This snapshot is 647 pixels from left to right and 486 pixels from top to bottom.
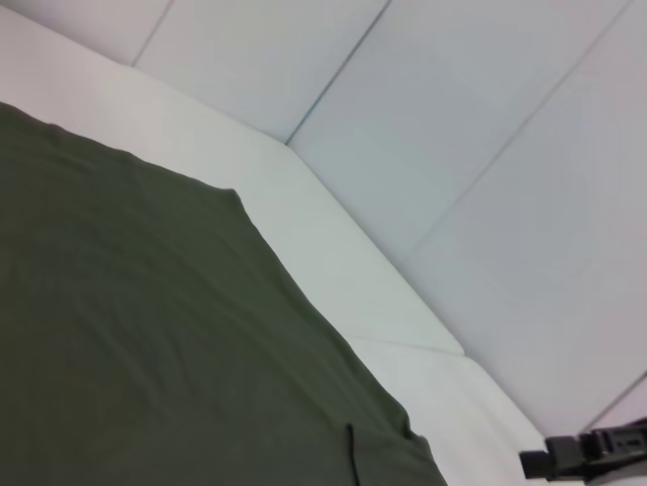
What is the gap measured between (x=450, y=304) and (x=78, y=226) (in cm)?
64.4

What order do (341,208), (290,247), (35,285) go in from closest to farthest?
(35,285), (290,247), (341,208)

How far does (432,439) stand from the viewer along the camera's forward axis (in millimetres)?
626

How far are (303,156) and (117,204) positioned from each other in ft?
2.27

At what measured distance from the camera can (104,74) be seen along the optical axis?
2.781 feet

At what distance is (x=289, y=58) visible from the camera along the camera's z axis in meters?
1.12

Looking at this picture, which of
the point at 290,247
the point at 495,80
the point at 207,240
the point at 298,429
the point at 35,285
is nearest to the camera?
the point at 35,285

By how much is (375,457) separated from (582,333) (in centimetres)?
46.6

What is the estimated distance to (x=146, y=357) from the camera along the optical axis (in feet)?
1.41

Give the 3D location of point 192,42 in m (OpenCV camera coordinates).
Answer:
(-0.198, -0.327, 0.989)

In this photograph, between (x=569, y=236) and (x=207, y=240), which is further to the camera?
(x=569, y=236)

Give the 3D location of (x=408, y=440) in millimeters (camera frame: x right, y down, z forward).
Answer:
(84, 177, 564)

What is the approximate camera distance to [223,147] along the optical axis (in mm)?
952

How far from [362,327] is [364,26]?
662mm

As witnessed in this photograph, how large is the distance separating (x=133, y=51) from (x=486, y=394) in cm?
72.2

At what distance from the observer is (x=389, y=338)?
776 millimetres

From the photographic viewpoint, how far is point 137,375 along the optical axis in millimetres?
409

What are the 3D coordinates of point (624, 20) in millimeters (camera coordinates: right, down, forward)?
(428, -315, 864)

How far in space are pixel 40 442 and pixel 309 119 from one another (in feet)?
3.26

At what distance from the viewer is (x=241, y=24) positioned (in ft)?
3.34

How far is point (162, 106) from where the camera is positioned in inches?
35.66

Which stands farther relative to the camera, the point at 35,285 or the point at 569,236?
the point at 569,236

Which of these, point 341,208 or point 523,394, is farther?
point 341,208
